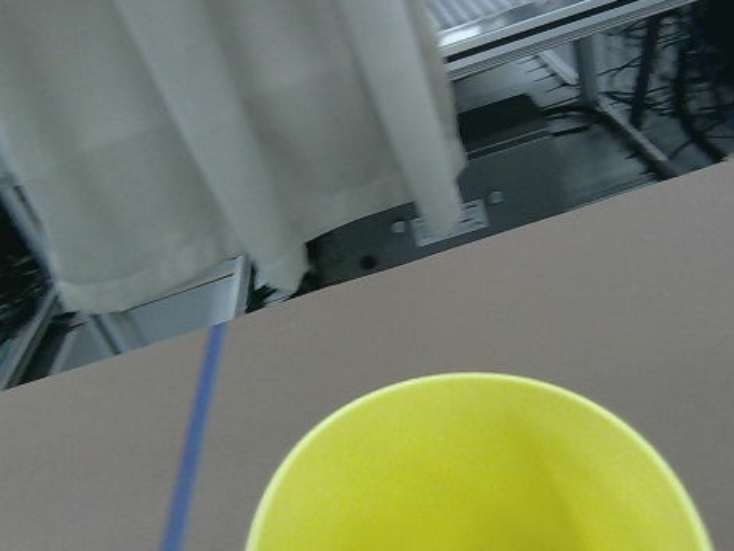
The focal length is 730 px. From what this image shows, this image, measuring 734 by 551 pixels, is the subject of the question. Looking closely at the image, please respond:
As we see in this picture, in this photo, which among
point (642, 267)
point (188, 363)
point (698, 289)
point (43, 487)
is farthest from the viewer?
point (188, 363)

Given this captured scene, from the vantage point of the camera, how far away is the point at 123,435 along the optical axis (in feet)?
1.421

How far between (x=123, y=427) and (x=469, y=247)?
0.774 feet

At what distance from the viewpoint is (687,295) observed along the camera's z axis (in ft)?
1.183

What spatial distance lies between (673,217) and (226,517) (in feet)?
0.961

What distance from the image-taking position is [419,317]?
42.4 centimetres

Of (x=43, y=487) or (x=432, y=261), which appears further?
(x=432, y=261)

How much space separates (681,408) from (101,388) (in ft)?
1.147

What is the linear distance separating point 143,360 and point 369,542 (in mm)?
362

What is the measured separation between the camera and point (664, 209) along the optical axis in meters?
0.424

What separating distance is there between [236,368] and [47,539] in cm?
12.8

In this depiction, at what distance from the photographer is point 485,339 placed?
388mm

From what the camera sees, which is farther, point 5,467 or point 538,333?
point 5,467

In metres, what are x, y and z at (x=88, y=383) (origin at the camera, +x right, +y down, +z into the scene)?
(-0.180, 0.070, 0.492)

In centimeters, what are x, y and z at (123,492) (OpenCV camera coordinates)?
(-12.6, 11.2, 39.4)

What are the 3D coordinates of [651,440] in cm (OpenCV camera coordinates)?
(11.9, 6.9, 30.2)

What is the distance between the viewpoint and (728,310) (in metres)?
0.344

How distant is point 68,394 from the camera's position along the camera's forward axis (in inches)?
19.19

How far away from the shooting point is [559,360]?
35.8 cm

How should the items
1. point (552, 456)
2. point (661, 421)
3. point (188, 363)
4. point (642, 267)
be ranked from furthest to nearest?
1. point (188, 363)
2. point (642, 267)
3. point (661, 421)
4. point (552, 456)

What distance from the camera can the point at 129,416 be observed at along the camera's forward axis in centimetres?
44.5

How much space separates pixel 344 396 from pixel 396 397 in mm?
243
